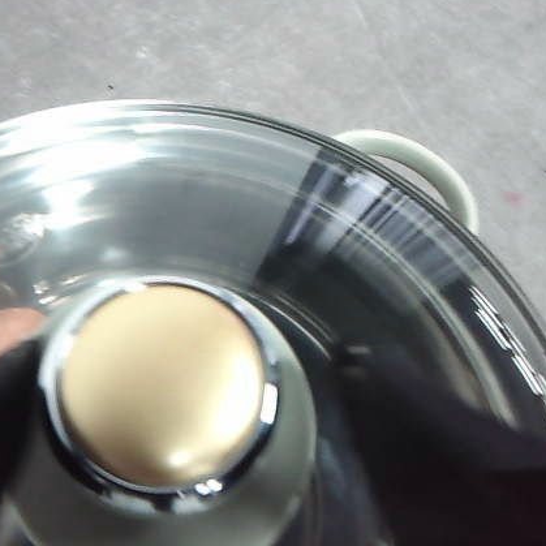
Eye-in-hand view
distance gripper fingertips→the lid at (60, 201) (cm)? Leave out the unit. 10.6
